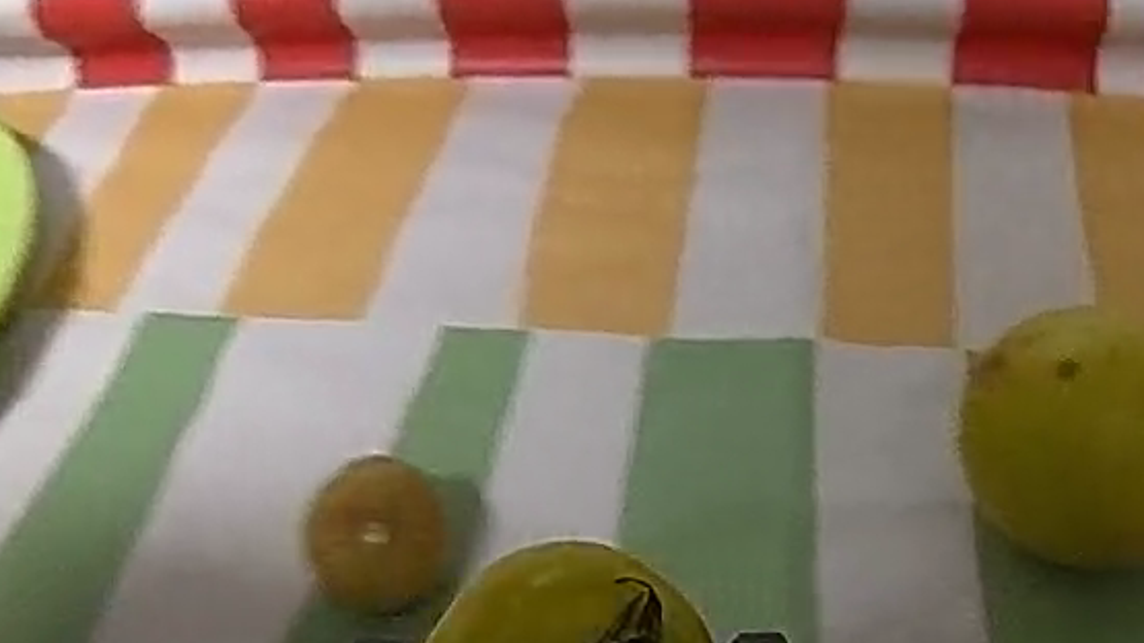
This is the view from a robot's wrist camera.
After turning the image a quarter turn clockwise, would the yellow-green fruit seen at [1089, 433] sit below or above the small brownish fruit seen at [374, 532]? below
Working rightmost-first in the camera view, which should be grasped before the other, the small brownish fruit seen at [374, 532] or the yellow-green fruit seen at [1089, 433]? the yellow-green fruit
